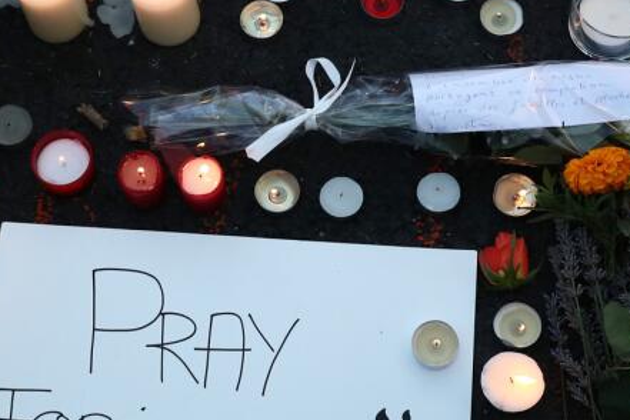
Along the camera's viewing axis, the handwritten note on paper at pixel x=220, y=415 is 1.33 metres out.
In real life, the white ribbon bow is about 0.12 metres long.
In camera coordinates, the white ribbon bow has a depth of 1.39 metres.
